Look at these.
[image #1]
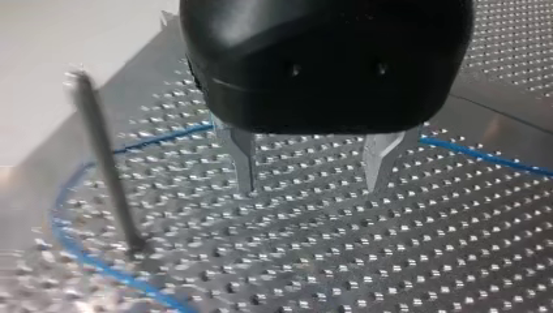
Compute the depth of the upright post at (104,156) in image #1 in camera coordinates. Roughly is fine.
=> 8 inches.
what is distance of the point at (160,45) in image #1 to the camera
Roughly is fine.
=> 17 inches.
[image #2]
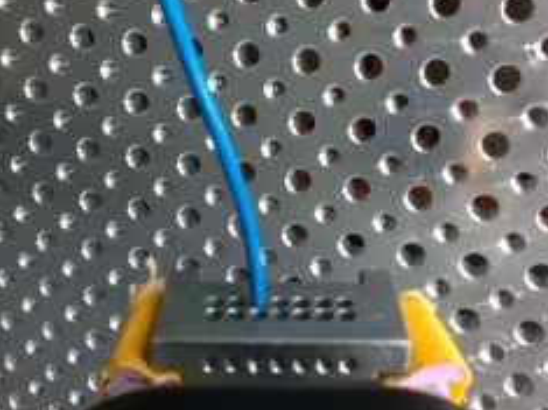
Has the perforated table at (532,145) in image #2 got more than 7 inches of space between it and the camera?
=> Yes.
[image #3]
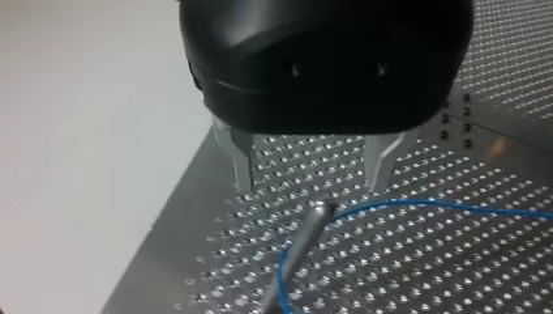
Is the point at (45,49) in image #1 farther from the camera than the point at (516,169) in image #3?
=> No.
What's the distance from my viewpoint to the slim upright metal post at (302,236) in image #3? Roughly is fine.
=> 8 inches.
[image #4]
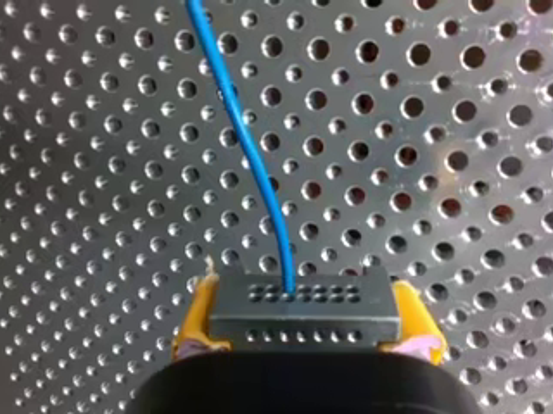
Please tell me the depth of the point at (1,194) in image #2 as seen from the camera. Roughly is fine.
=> 11 inches.
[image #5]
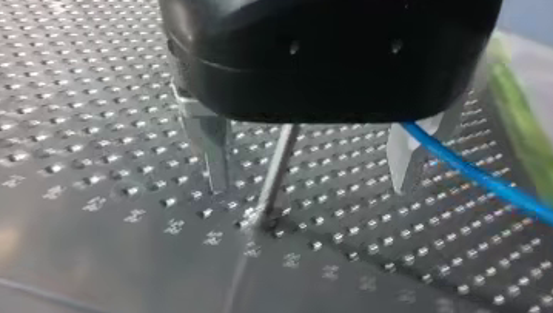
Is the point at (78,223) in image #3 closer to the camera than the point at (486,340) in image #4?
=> No.
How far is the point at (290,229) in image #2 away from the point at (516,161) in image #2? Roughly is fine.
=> 3 inches.
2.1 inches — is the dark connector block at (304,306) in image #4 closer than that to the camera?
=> No.
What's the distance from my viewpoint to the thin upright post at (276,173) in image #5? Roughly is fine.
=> 9 inches.
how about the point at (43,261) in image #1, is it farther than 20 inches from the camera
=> No.
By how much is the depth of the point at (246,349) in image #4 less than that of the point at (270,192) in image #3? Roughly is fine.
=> 10 inches.
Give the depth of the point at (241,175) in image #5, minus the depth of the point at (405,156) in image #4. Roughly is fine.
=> 2 inches.
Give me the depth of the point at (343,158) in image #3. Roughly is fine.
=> 17 inches.
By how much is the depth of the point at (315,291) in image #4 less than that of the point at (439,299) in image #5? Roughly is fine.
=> 5 inches.
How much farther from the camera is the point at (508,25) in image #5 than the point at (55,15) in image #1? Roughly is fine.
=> 18 inches.
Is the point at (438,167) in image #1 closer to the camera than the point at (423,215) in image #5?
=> No.
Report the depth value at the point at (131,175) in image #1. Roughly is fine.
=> 13 inches.
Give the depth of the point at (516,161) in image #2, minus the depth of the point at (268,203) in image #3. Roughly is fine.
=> -6 inches.
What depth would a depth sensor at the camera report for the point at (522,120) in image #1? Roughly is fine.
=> 18 inches.
